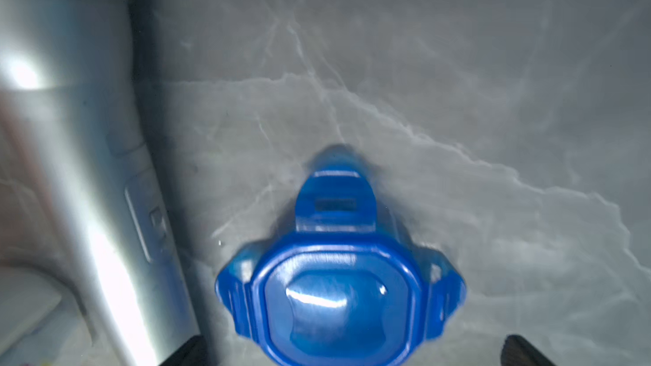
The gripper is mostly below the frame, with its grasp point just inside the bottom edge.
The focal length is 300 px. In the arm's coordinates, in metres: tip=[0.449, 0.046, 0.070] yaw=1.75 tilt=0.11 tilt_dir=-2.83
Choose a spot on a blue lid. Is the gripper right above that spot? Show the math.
Blue lid: pixel (333, 297)
Spot straight below the gripper: (358, 269)
Gap right in the image ~ -0.012 m
Gap up in the image ~ -0.016 m
Image right, in the arm's axes = (cos(yaw), sin(yaw)) = (cos(1.75), sin(1.75)) = (-0.178, 0.984)
Image up, in the arm's axes = (-sin(yaw), cos(yaw)) = (-0.984, -0.178)
Move = gap right * image right + gap up * image up = -0.012 * (-0.178, 0.984) + (-0.016) * (-0.984, -0.178) = (0.018, -0.009) m
Goal = tip + move = (0.449, 0.046) + (0.018, -0.009) = (0.467, 0.037) m
Distance to move = sqrt(0.018**2 + (-0.009)**2) = 0.02012 m
Lined up (within 0.02 m)? 0.02012 >= 0.02, so no
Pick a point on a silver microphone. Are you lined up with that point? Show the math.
Silver microphone: pixel (34, 28)
Spot straight below the gripper: (358, 269)
Gap right in the image ~ -0.083 m
Gap up in the image ~ 0.088 m
Image right, in the arm's axes = (cos(yaw), sin(yaw)) = (cos(1.75), sin(1.75)) = (-0.178, 0.984)
Image up, in the arm's axes = (-sin(yaw), cos(yaw)) = (-0.984, -0.178)
Move = gap right * image right + gap up * image up = -0.083 * (-0.178, 0.984) + 0.088 * (-0.984, -0.178) = (-0.072, -0.097) m
Goal = tip + move = (0.449, 0.046) + (-0.072, -0.097) = (0.377, -0.051) m
Distance to move = sqrt((-0.072)**2 + (-0.097)**2) = 0.121 m
Lined up (within 0.02 m)? 0.121 >= 0.02, so no
